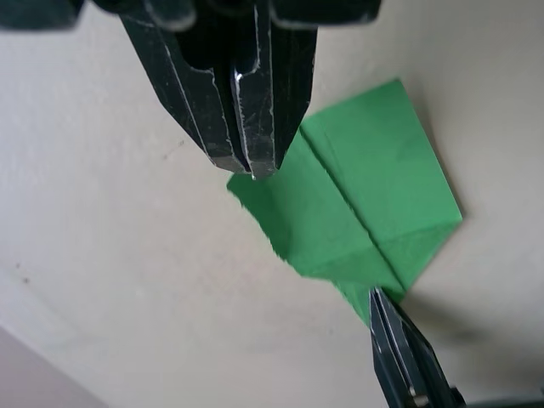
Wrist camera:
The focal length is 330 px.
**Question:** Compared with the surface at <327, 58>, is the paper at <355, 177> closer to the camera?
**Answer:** no

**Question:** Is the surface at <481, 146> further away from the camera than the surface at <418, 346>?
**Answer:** no

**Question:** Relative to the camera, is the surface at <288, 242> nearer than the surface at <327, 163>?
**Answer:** no

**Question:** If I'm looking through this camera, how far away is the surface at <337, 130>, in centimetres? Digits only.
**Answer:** 13.3

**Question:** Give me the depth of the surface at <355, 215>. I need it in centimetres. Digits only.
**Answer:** 15.3

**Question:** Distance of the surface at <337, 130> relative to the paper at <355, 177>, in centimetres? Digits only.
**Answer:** 2.3

